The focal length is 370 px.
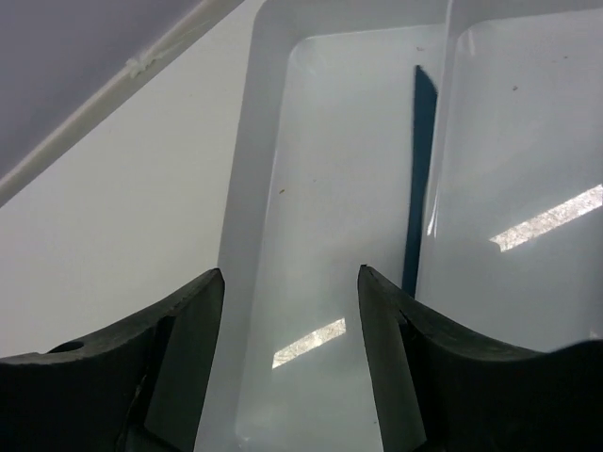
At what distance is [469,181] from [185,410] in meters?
0.160

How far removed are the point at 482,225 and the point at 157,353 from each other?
158 mm

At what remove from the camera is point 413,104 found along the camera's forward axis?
7.98 inches

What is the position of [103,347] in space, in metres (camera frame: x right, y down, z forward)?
(-0.040, 0.024, 0.073)

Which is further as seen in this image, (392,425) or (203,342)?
(203,342)

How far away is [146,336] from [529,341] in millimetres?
166

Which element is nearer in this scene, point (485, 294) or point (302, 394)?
point (485, 294)

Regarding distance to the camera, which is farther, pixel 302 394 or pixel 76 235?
pixel 76 235

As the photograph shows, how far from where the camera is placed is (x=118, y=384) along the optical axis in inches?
2.63

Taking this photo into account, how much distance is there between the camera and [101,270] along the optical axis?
297mm

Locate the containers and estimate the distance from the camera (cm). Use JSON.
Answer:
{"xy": [330, 188], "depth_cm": 21.7}

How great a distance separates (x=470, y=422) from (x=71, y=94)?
379mm

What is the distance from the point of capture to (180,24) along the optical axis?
0.293 m

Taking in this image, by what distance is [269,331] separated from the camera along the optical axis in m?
0.224

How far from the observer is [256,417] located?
0.223 meters

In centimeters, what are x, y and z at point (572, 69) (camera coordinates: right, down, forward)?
(12.6, -7.5, 17.2)

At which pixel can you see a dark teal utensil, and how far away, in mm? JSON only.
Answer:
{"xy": [416, 180], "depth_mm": 197}

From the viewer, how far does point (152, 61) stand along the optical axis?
0.305 metres

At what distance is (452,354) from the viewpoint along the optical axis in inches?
2.59
